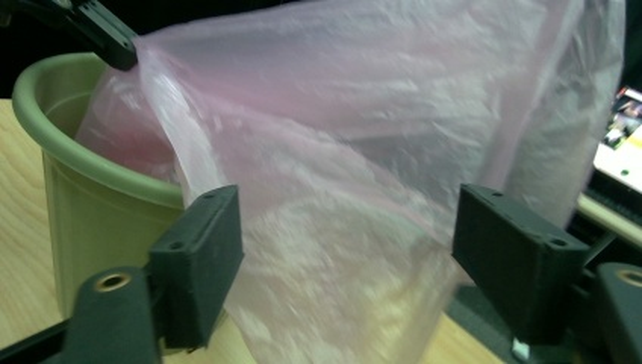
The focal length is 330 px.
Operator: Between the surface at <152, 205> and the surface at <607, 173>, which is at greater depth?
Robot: the surface at <607, 173>
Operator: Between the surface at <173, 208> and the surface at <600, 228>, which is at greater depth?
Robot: the surface at <600, 228>
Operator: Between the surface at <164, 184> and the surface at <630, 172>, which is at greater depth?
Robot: the surface at <630, 172>
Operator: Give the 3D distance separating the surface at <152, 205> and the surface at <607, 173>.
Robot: 1.92 m
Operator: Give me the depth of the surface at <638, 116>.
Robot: 1.38 m
